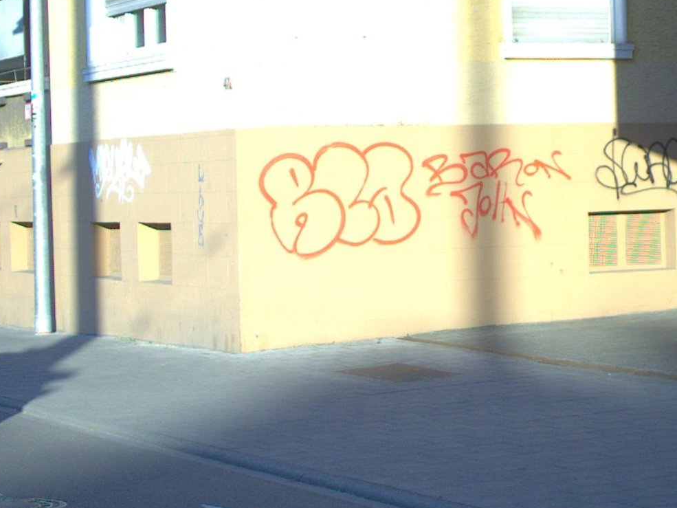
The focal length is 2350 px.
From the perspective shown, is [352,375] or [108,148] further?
[108,148]

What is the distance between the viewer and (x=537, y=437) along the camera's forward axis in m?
14.7

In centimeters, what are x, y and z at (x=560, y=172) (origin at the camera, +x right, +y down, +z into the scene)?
(219, -80, 2324)

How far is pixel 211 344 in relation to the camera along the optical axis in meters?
23.1

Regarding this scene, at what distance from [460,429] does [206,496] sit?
3045 mm

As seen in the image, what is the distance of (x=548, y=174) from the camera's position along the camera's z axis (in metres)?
23.2

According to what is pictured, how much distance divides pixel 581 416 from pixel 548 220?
300 inches

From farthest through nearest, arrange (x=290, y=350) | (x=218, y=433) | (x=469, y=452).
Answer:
(x=290, y=350) > (x=218, y=433) > (x=469, y=452)

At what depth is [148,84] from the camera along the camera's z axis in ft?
81.8

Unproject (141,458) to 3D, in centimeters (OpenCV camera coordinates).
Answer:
(-124, 128, 1488)

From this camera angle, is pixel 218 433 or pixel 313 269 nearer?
pixel 218 433

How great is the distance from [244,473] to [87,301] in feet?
43.4

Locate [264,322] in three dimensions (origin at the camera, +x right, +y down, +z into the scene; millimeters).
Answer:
(-686, 638, 22017)

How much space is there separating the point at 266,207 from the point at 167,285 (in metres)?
2.74

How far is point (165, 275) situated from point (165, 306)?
35 centimetres

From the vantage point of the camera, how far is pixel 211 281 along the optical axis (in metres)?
23.2

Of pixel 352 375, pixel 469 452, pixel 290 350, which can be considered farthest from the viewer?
pixel 290 350

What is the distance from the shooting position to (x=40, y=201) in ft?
93.8

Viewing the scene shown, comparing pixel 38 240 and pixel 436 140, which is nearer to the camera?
pixel 436 140

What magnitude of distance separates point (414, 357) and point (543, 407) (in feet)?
14.6

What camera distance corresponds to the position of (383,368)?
20.0 metres

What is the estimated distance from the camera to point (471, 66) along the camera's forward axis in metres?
22.9

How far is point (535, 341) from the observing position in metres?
21.2
